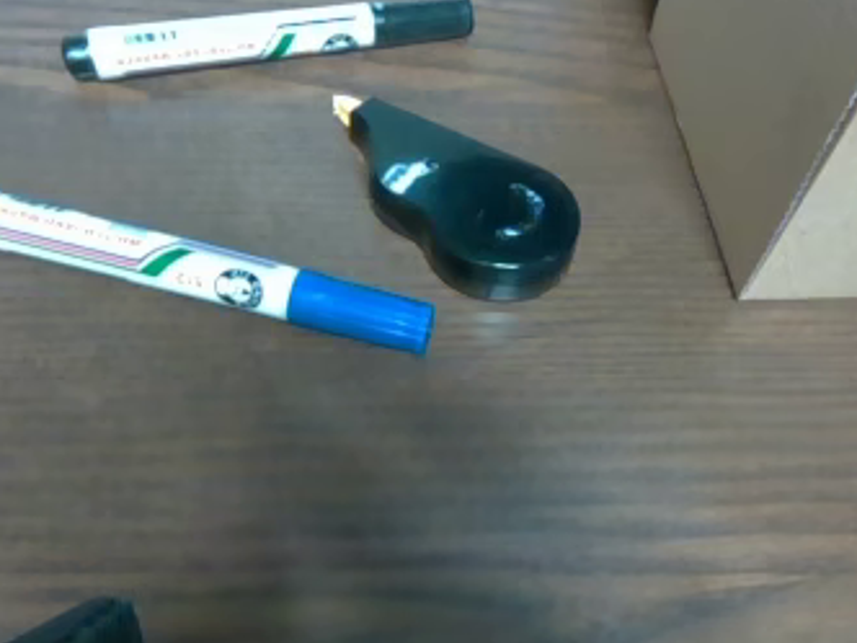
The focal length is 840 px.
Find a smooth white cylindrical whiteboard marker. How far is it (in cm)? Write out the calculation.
Pixel: (114, 52)
Opposite edges: (62, 57), (474, 19)
Size in pixels = sqrt((474 - 62)**2 + (57 - 19)**2) = 414 px
Actual size ~ 14.0 cm
Depth = focal length * actual size / size in pixels = 840 * 14.0 / 414 = 28.4 cm
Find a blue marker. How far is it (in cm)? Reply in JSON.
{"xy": [153, 259], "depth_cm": 22.6}
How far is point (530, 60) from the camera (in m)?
0.32
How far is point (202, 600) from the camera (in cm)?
19.4
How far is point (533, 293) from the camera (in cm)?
25.1
